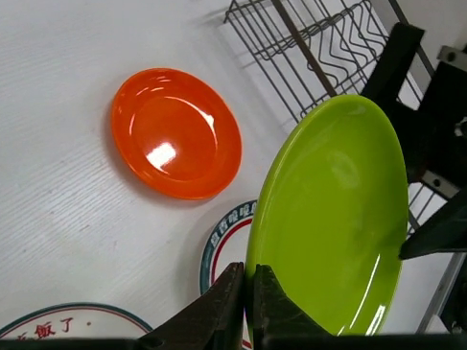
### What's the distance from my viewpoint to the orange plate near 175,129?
41.8cm.

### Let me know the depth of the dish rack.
42.3cm.

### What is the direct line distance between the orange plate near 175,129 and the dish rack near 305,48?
17.3cm.

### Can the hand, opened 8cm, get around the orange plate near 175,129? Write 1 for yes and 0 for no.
0

